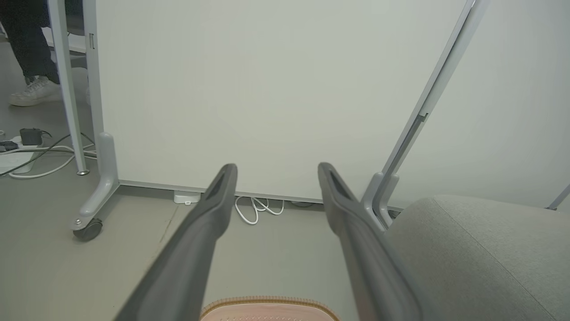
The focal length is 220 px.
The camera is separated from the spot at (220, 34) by 0.56 metres.
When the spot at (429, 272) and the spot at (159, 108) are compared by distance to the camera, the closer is the spot at (429, 272).
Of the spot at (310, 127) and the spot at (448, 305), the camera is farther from the spot at (310, 127).
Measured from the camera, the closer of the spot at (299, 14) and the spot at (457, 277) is the spot at (457, 277).
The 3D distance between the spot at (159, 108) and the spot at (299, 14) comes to 0.47 metres.
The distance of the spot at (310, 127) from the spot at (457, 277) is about 0.53 metres.
